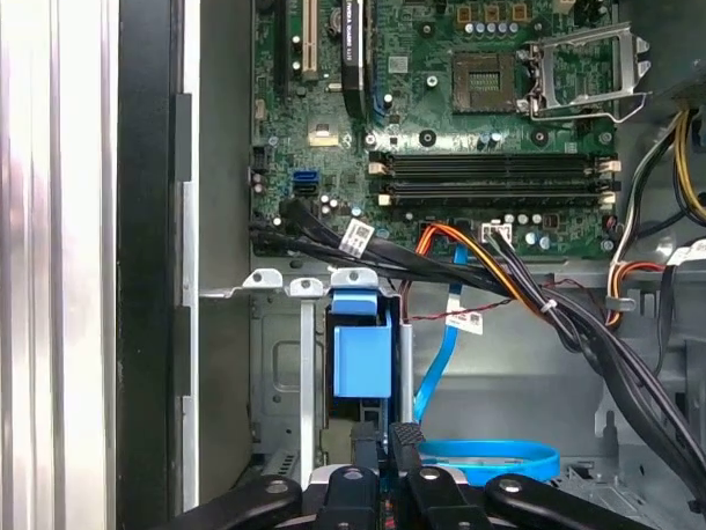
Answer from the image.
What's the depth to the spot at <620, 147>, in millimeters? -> 315 millimeters.
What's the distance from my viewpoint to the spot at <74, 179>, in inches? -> 13.5 inches.
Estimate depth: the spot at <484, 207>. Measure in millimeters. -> 302 millimeters.
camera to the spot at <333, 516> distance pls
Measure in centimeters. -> 9.2 centimeters.
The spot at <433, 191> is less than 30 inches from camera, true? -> Yes.
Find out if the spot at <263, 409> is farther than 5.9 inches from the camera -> Yes.
